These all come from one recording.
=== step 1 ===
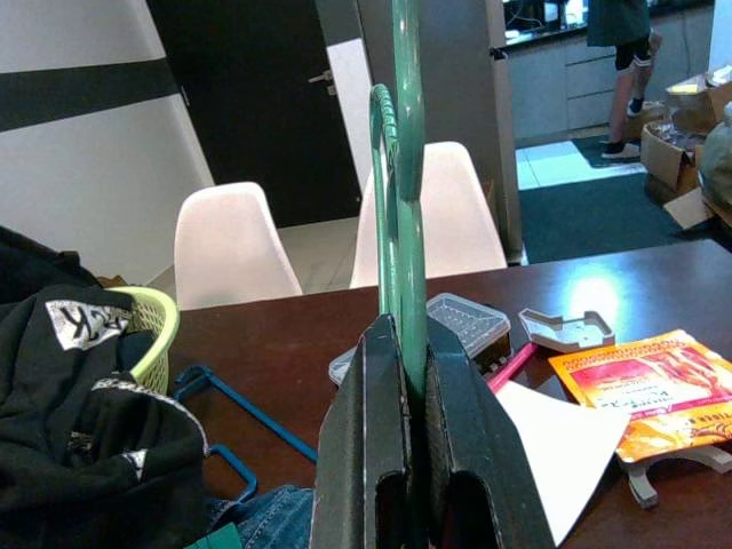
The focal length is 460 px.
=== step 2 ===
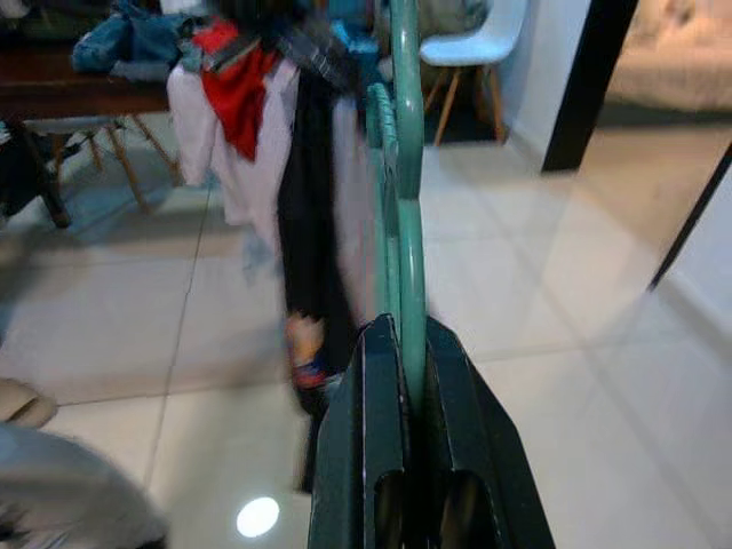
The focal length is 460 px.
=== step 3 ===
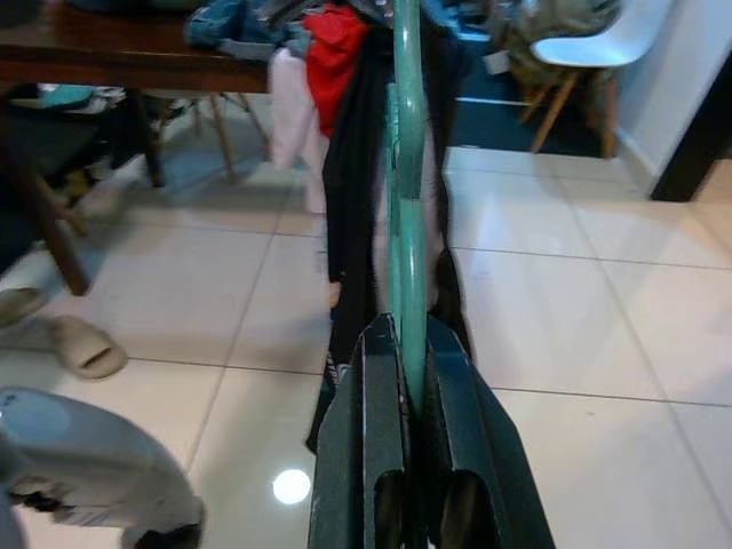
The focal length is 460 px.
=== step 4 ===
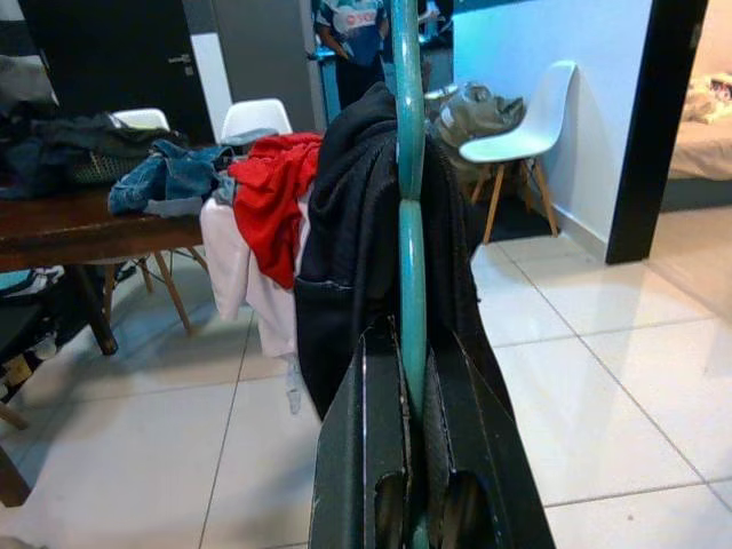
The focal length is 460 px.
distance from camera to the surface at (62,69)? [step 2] Its depth is about 91.8cm.
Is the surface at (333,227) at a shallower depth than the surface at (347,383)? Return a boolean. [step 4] False
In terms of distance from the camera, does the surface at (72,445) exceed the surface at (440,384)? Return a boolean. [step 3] True
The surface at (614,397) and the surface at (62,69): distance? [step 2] Roughly 136.2cm.
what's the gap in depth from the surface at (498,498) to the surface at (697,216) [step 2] Looks like 111.2cm.
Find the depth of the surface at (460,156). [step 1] Roughly 101.5cm.
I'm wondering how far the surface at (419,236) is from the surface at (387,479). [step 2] Roughly 4.1cm.
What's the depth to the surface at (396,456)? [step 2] The depth is 6.4cm.
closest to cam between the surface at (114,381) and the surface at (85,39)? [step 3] Going with the surface at (85,39).
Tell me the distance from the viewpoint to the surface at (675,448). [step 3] Looks like 96.8cm.
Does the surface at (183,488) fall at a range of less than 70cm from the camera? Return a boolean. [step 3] True
